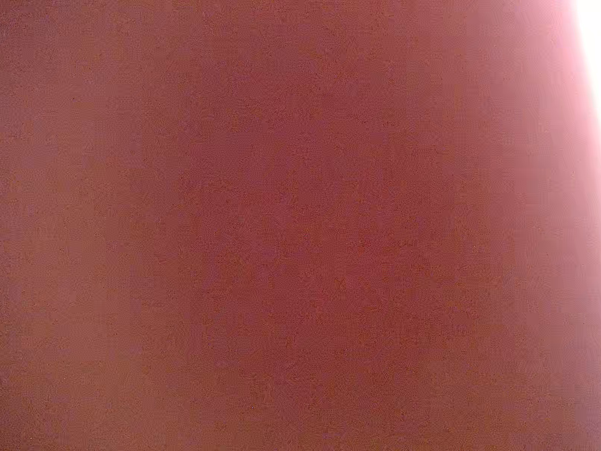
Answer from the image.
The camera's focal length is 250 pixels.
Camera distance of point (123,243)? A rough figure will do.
2 centimeters
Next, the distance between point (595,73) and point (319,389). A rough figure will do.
4 centimeters
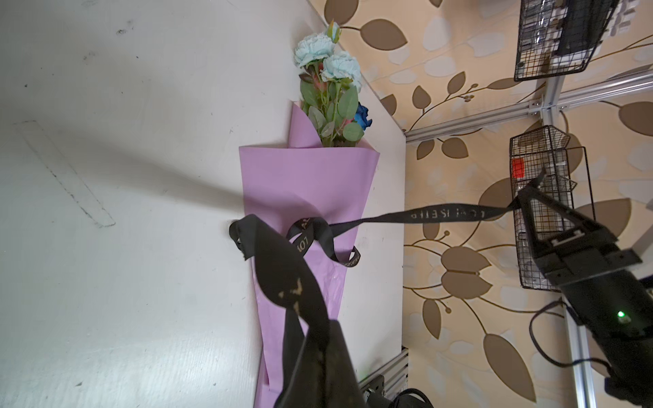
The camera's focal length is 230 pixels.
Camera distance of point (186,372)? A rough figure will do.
25 centimeters
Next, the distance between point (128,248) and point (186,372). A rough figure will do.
14 centimeters
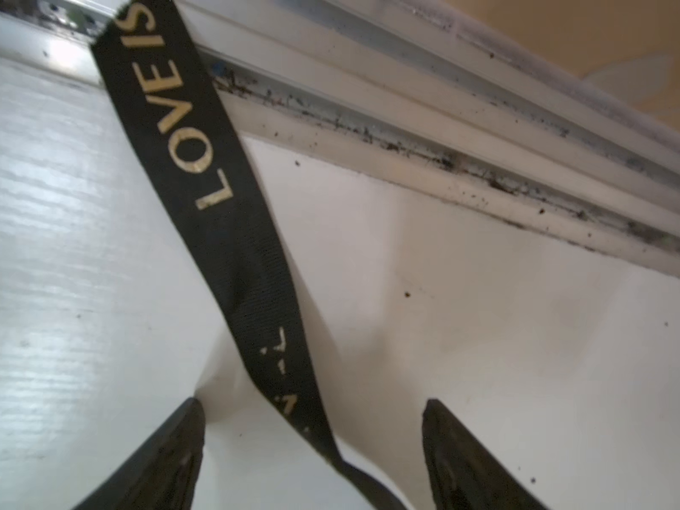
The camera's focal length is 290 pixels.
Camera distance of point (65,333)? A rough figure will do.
8 centimeters
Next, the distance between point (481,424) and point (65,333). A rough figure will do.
16 centimeters
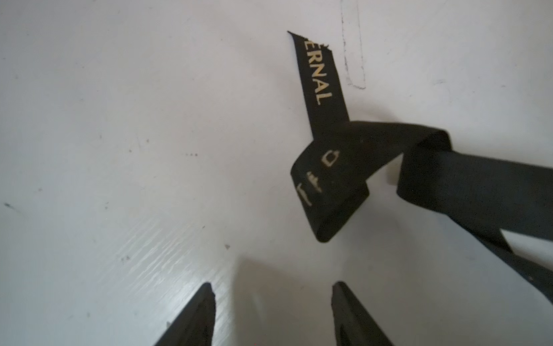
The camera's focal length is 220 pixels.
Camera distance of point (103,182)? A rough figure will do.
13 centimeters
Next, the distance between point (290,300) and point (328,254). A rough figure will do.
3 centimeters
